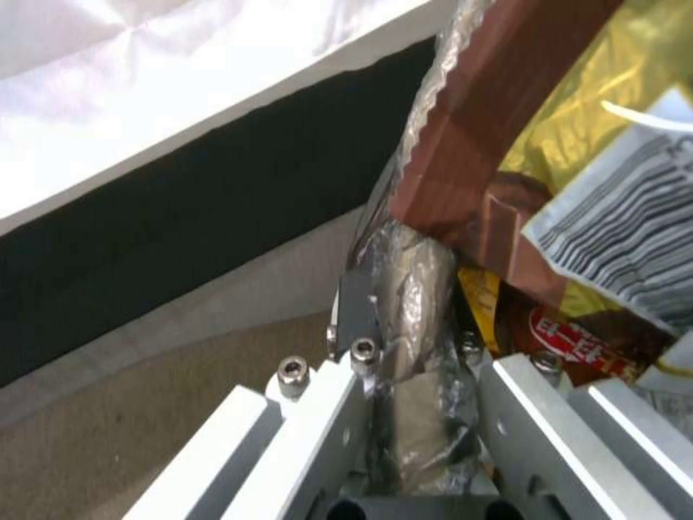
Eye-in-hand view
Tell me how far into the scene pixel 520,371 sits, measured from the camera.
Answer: I'd estimate 8.1 centimeters.
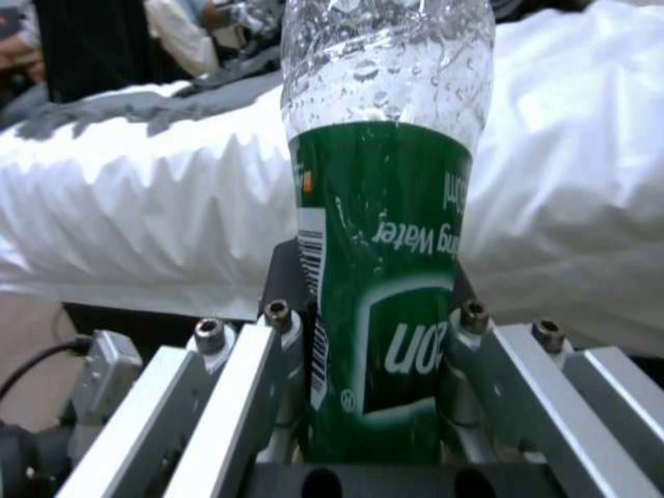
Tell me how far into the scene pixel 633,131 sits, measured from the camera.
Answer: I'd estimate 28.6 centimeters.
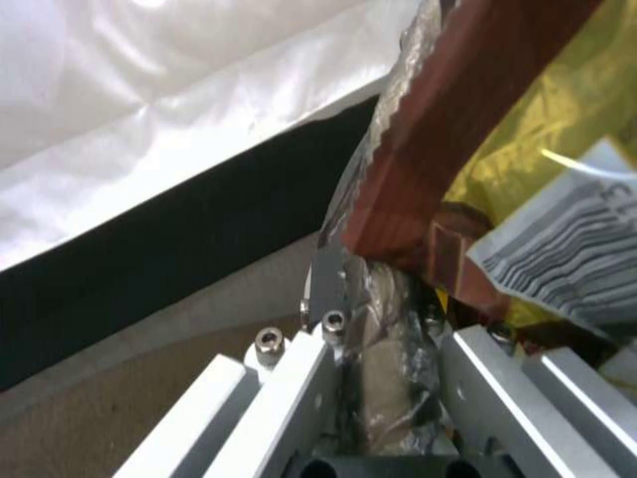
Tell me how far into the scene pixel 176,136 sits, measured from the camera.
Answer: I'd estimate 23.5 centimeters.
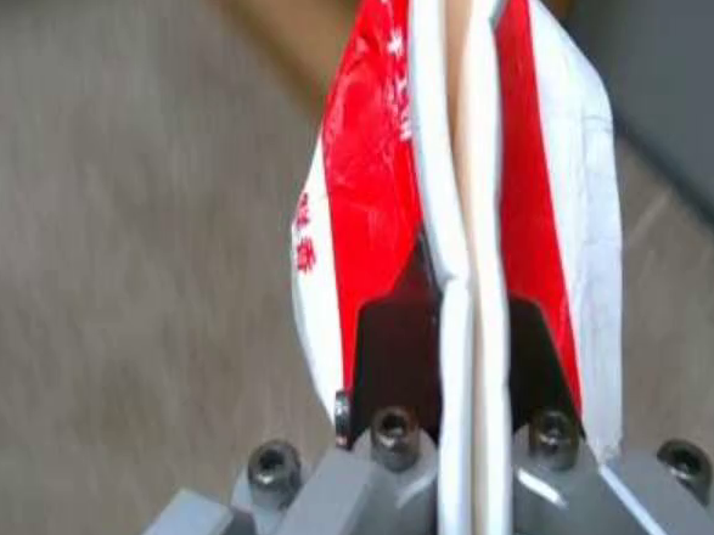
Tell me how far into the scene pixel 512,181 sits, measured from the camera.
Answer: I'd estimate 14.1 centimeters.
